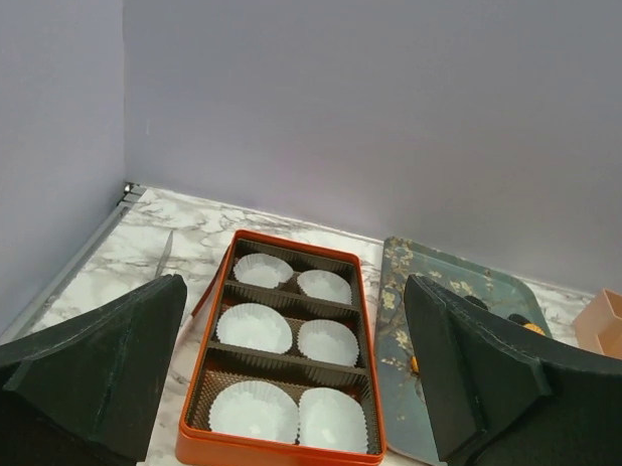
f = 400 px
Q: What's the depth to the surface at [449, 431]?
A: 10.5 cm
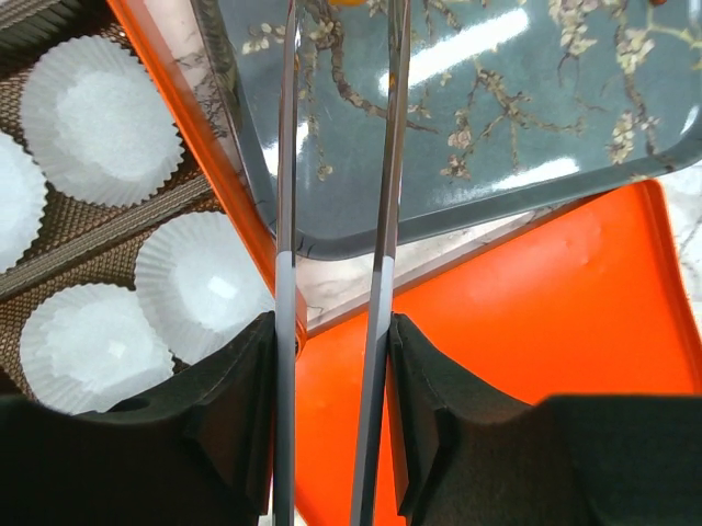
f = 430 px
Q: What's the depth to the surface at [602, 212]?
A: 29.1 cm
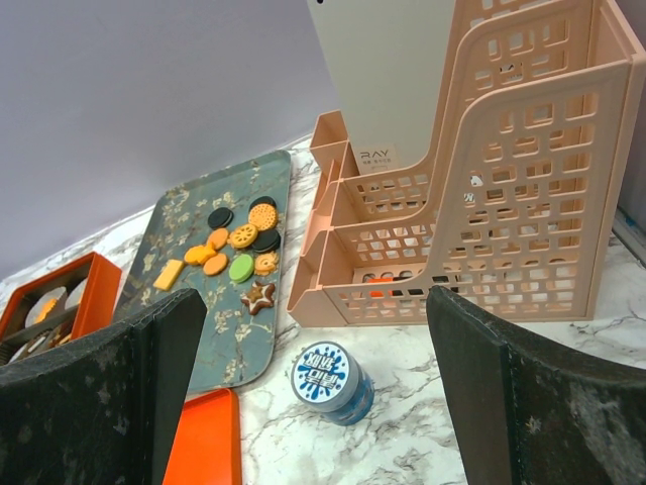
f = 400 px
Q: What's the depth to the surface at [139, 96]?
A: 67.5 cm
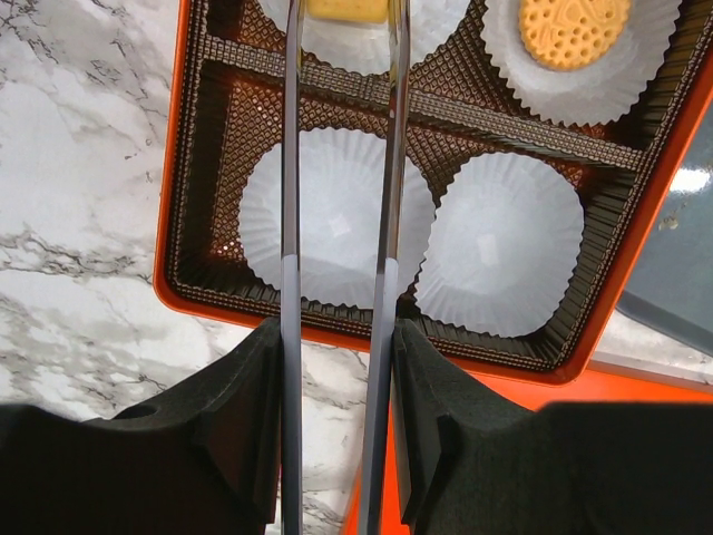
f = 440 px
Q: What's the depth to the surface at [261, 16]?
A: 19.6 cm
